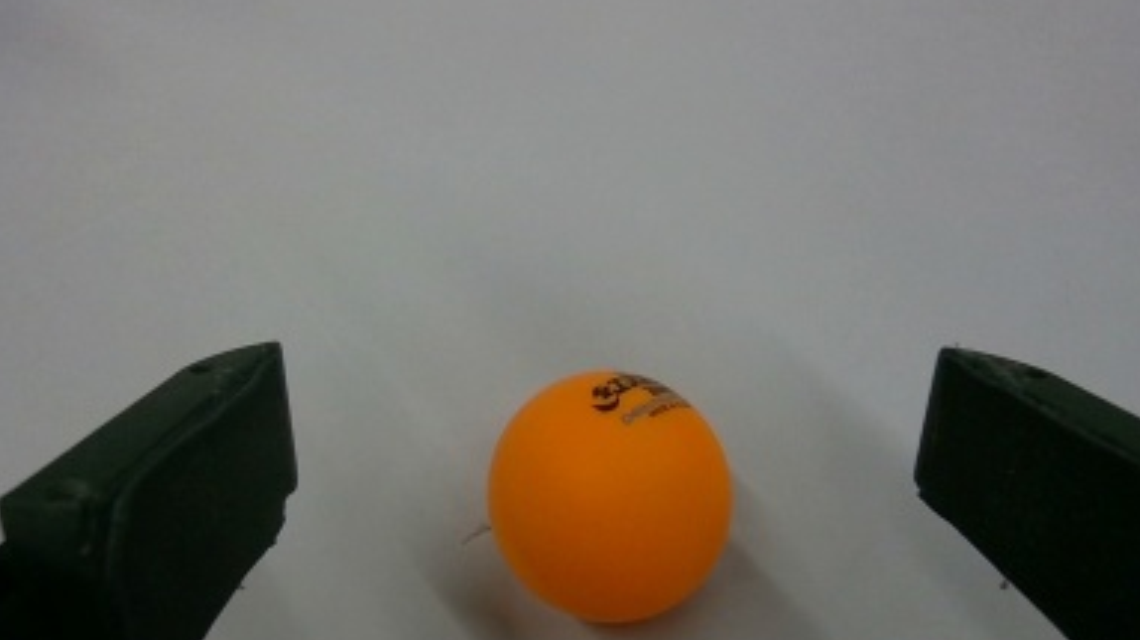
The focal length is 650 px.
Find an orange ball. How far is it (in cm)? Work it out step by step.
Position in the image: (608, 471)
Opposite edges: (610, 373), (610, 620)
Size in pixels = 620 - 373 = 247 px
Actual size ≈ 3.6 cm
Depth = focal length × actual size / size in pixels = 650 × 3.6 / 247 = 9.5 cm
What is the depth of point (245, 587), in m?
0.115
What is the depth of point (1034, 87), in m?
0.197
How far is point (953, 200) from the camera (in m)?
0.171
